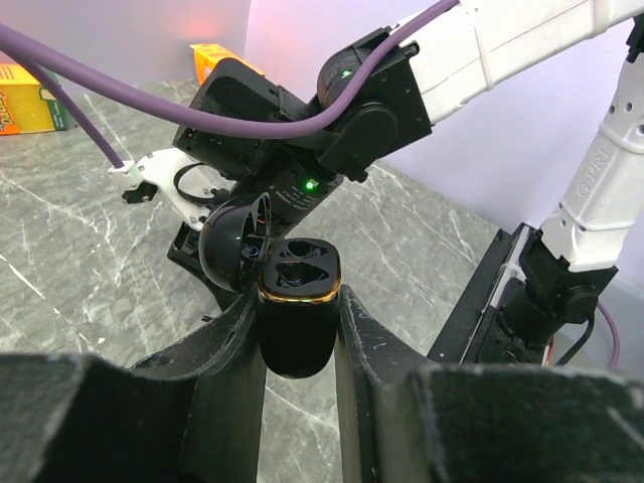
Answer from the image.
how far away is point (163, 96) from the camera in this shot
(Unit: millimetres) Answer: 751 millimetres
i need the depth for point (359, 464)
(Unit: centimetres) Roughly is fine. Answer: 7 centimetres
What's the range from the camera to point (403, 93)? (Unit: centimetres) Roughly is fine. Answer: 25 centimetres
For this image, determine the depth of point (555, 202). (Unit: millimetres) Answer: 682 millimetres
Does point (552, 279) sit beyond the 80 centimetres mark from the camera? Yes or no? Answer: no
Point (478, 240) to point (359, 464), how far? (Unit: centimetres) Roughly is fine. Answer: 65 centimetres
